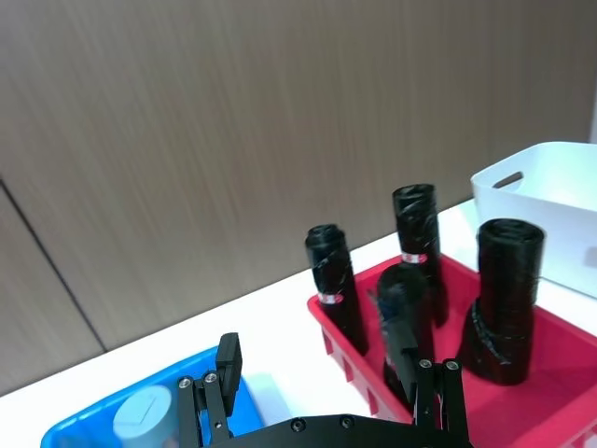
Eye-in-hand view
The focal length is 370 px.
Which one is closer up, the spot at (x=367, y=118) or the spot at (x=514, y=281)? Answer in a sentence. Of the spot at (x=367, y=118) and the spot at (x=514, y=281), the lower depth value goes to the spot at (x=514, y=281).
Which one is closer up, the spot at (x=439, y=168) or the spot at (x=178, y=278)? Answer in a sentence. Of the spot at (x=439, y=168) and the spot at (x=178, y=278), the lower depth value goes to the spot at (x=178, y=278).
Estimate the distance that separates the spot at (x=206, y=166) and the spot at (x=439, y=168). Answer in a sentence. distance from the spot at (x=206, y=166) to the spot at (x=439, y=168) is roughly 40.8 cm
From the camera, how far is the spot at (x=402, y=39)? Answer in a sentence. Relative to the camera, the spot at (x=402, y=39) sits at a depth of 54.4 cm.
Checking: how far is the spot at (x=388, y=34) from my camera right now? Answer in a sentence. Along the camera's viewing axis, the spot at (x=388, y=34) is 53.3 cm out.
